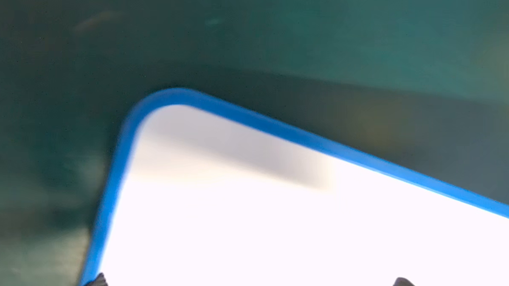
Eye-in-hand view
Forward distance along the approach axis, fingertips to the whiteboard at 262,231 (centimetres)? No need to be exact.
4 centimetres
